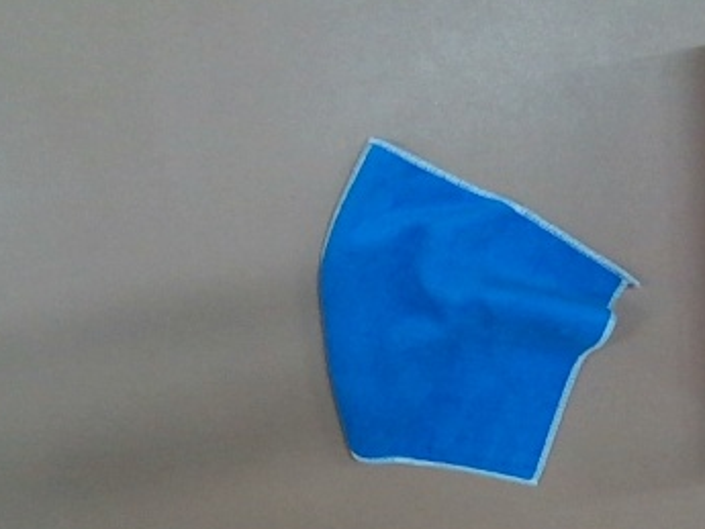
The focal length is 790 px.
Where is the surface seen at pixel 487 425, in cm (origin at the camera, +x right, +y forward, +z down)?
(10.8, 62.0, 12.9)

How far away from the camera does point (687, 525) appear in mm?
628

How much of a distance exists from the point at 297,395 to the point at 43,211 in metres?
0.238

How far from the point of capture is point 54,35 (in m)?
0.591

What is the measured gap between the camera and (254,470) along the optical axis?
631mm

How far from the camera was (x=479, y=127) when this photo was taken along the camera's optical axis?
0.592 metres

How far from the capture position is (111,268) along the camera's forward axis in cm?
61.2

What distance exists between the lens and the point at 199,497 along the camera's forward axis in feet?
2.083

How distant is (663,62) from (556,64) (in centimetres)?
7.7

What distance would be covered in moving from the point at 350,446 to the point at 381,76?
0.932 feet

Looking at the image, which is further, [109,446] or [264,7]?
[109,446]

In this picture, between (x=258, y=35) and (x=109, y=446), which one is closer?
(x=258, y=35)

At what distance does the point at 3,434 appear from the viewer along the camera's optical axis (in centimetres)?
63.2

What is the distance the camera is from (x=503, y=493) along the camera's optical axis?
24.76 inches

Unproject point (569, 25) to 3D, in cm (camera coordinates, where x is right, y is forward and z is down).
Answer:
(15.6, 58.0, -17.1)

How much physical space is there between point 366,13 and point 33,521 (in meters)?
0.482

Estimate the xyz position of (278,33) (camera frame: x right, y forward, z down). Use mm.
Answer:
(-53, 586, -165)

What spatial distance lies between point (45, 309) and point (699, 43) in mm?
528

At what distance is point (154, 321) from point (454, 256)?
23.7cm

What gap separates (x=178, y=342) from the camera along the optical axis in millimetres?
619

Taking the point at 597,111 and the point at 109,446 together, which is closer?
the point at 597,111
